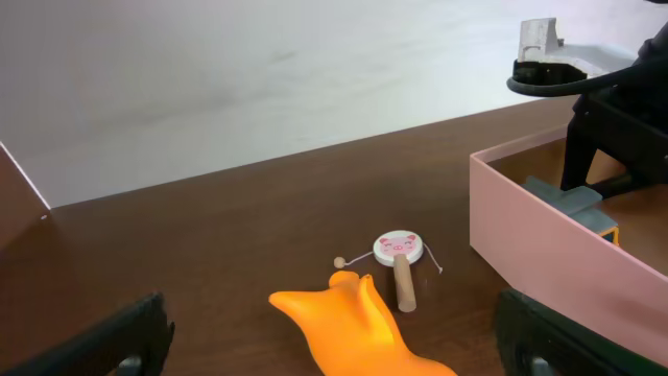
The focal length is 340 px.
Which lies at a shorter distance from the camera: the spot at column 442, row 328 or the spot at column 335, row 240?
The spot at column 442, row 328.

For this image, determine the depth of the spot at column 300, row 34.
540 millimetres.

How far is the spot at column 351, row 193 from me, looking through this camera?
474 millimetres.

